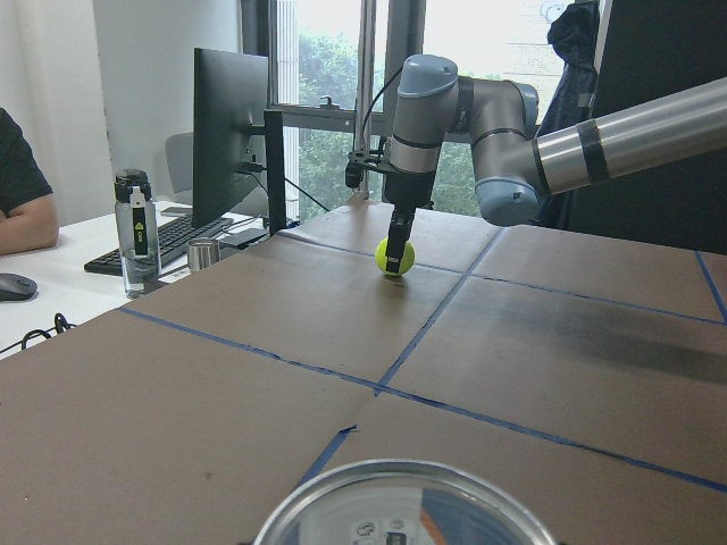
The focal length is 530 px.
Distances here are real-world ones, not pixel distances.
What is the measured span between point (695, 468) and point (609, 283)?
49.1 cm

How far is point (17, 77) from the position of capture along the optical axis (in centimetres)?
210.5

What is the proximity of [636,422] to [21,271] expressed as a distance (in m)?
1.136

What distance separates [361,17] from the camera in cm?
125.0

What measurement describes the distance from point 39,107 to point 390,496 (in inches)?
92.87

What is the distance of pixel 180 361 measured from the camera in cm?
62.1

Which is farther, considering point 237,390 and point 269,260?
point 269,260

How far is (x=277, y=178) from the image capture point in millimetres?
1218

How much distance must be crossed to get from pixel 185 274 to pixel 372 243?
1.200ft

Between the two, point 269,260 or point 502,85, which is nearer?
point 502,85

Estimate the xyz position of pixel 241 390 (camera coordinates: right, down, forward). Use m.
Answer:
(-0.133, 0.125, 0.575)

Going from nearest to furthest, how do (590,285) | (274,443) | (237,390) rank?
1. (274,443)
2. (237,390)
3. (590,285)

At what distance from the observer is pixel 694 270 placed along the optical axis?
3.332ft

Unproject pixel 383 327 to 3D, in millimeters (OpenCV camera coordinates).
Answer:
(27, 72, 731)

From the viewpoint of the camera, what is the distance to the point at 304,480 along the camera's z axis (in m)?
0.452

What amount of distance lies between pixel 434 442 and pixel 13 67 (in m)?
2.360

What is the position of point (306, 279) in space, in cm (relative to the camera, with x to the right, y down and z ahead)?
(-9.6, 0.7, 87.8)

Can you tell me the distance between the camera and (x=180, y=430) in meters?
0.506

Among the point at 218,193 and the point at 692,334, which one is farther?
the point at 218,193

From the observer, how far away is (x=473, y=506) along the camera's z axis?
17.00 inches

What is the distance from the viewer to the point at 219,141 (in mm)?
1026

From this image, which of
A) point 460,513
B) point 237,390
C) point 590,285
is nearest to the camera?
point 460,513

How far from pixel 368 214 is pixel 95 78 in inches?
56.70
